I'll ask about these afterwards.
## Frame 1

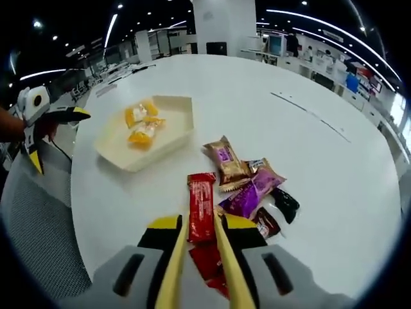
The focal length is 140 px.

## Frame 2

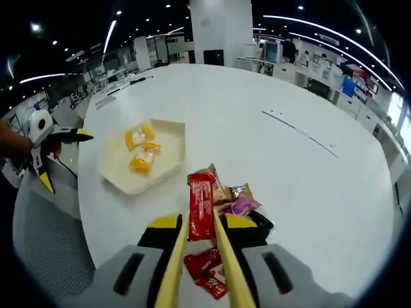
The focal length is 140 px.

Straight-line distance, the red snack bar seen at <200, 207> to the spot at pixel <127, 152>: 250 millimeters.
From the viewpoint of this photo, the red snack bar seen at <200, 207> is 130 millimeters away.
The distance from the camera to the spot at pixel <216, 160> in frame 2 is 266 millimeters.
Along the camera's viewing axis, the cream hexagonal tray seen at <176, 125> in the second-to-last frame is 248 millimeters out.
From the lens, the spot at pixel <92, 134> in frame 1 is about 283 millimeters away.
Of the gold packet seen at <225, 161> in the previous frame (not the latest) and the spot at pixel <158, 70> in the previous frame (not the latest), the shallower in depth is the gold packet seen at <225, 161> in the previous frame (not the latest).
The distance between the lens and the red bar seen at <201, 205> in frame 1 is 137 millimeters.
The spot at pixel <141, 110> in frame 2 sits 468 millimeters from the camera.
